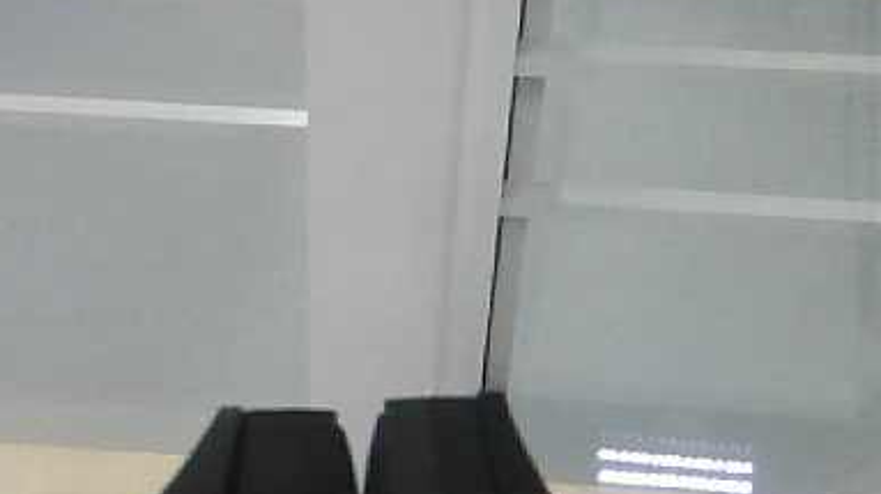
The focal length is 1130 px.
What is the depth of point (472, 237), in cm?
45.3
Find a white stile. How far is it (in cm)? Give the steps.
Pixel: (396, 28)
Endpoints: (307, 57), (514, 57)
Apparent span = 514 - 307 = 207 px
Physical span ≈ 7.5 cm
Depth = focal length × physical span / apparent span = 1130 × 7.5 / 207 = 40.9 cm
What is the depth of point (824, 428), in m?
0.540
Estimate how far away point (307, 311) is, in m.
0.518
